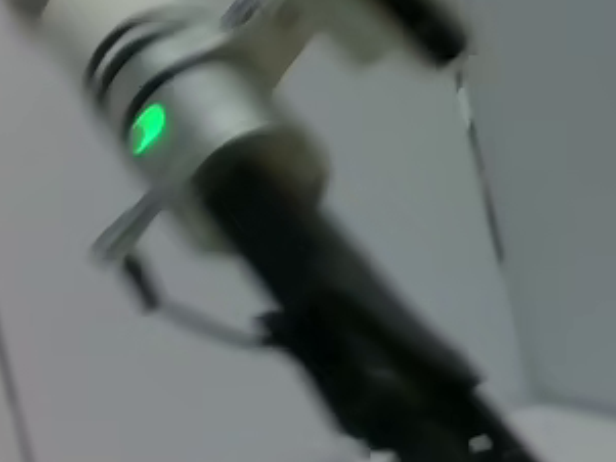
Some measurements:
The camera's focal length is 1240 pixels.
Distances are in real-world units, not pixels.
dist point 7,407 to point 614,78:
0.480 m
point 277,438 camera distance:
0.974 m
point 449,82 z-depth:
1.021 m
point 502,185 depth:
1.000 m
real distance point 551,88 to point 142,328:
0.349 m
